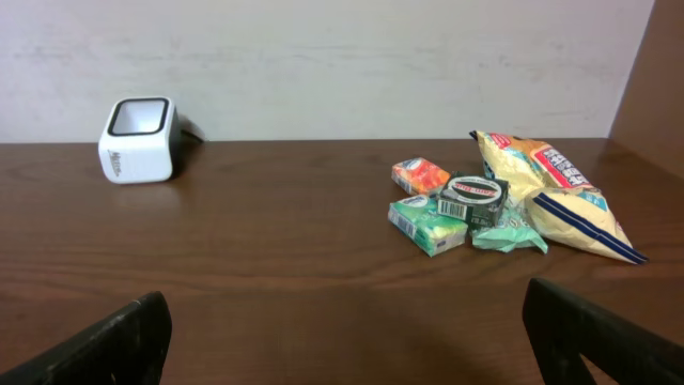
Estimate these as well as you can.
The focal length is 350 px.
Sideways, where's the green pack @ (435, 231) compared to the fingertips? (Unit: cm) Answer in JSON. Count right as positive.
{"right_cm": 9.8}
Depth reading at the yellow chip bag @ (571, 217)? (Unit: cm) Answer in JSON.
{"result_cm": 34.1}
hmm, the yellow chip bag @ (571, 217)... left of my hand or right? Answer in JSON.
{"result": "right"}
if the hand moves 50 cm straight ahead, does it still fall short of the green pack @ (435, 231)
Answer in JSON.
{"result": false}
